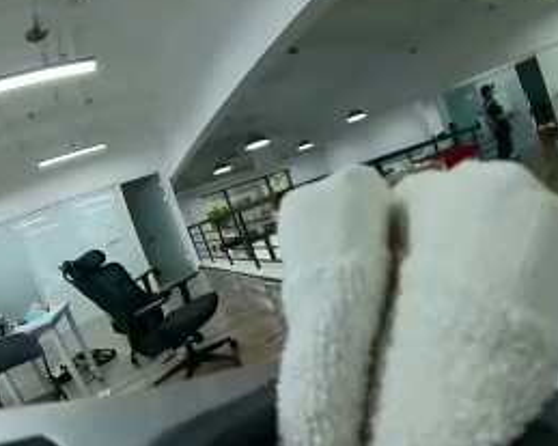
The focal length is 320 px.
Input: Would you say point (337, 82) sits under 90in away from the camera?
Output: no
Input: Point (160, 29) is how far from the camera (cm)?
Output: 402.1cm
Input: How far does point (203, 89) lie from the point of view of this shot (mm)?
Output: 4033mm
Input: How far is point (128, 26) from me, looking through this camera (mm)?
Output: 3763mm
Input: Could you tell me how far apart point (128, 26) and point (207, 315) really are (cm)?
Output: 374.4cm
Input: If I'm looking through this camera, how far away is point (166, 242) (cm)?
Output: 667.1cm
